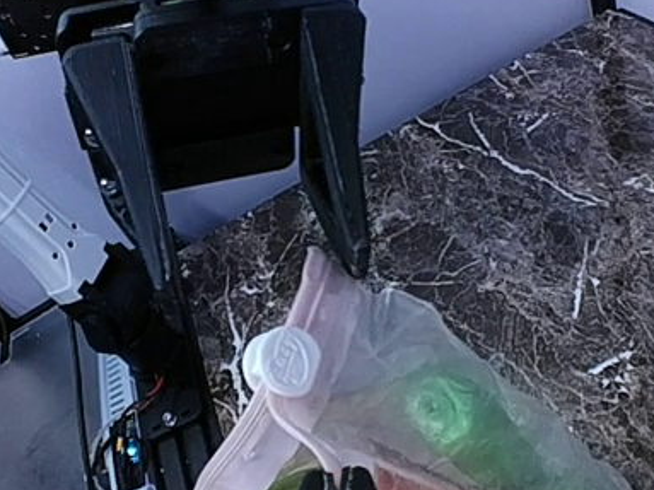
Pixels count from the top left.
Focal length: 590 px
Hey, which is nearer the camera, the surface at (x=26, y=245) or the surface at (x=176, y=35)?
the surface at (x=176, y=35)
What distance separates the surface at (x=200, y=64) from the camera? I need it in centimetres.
17.5 cm
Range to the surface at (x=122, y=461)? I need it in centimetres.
53.2 cm
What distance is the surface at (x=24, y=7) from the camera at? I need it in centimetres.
24.1 cm
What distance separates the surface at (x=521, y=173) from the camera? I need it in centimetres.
59.5 cm
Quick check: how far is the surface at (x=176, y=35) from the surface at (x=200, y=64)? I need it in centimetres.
1.3 cm
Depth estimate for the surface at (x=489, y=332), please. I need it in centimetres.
48.6 cm
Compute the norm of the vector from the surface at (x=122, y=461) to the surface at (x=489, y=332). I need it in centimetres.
37.2 cm
